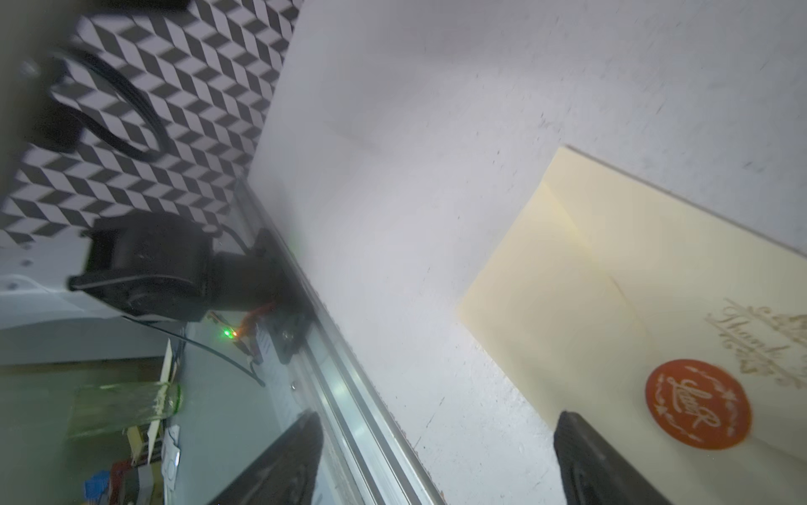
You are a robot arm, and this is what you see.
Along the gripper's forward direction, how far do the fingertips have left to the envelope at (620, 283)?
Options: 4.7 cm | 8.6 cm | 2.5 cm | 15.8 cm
4.7 cm
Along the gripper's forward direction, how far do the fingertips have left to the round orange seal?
1.0 cm
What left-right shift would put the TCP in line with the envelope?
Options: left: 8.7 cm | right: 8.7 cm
right: 8.7 cm
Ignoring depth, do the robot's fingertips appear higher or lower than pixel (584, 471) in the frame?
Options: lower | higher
higher
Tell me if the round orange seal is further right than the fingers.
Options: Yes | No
Yes
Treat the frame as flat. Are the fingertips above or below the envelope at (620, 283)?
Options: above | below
below
